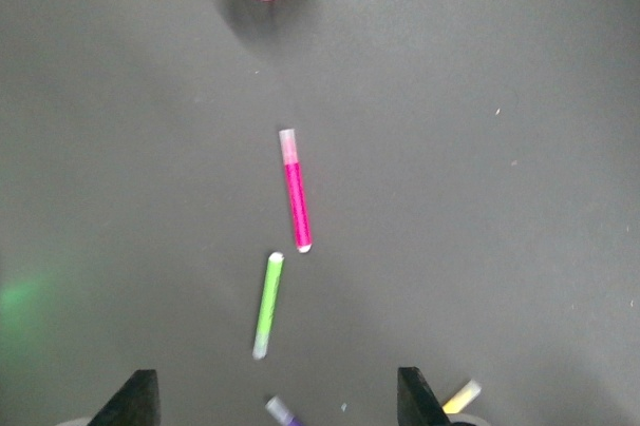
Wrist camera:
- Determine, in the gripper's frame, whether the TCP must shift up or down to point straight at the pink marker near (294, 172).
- up
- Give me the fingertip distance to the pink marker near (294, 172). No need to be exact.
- 30 cm
